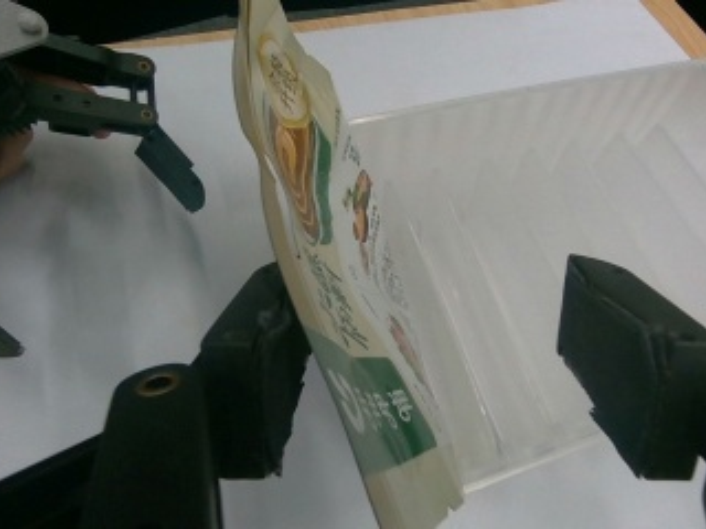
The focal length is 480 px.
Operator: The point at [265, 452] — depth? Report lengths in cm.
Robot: 7.4 centimetres
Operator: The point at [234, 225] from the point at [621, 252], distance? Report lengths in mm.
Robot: 214 millimetres
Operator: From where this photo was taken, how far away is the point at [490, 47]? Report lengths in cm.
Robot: 36.1 centimetres
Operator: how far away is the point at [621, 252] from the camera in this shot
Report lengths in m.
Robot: 0.242 metres
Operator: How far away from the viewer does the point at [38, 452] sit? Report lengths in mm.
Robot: 227 millimetres
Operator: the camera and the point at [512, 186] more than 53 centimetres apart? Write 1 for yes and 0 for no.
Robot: 0
